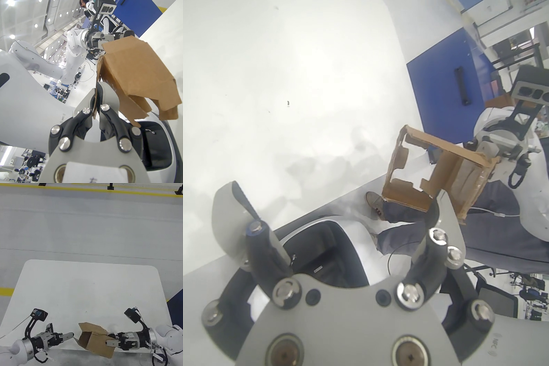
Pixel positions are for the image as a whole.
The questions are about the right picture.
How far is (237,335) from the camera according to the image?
5.6 centimetres

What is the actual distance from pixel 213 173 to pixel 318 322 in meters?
0.266

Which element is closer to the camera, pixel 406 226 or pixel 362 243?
pixel 362 243

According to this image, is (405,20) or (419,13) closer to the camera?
(405,20)

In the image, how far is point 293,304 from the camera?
0.180 ft

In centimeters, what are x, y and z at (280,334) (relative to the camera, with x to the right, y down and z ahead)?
(-2.7, 4.9, 4.9)

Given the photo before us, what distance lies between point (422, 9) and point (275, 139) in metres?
3.817

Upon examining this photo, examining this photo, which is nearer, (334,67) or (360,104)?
(334,67)

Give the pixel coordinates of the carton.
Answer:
[436,180]

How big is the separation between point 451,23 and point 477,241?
5.007m

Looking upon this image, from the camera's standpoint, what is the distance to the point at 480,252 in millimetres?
742

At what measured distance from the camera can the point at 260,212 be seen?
25.3cm

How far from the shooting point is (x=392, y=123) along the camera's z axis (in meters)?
0.531

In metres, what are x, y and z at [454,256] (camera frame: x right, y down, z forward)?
(0.043, 0.035, 0.082)

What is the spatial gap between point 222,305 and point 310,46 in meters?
0.461

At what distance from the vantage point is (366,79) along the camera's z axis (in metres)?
0.466

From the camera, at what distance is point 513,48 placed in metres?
4.186

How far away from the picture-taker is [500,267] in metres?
0.711
